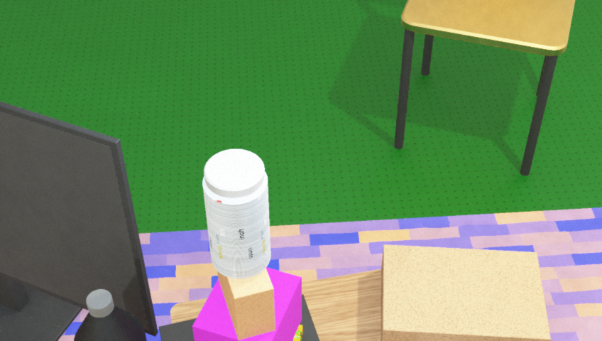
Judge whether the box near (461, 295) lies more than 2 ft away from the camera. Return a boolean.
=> True
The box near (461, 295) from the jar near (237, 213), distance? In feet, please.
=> 1.7 ft
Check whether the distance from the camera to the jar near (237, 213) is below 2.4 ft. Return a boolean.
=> False
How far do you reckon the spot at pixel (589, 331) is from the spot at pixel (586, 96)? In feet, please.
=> 5.3 ft
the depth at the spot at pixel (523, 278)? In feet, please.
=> 4.5 ft
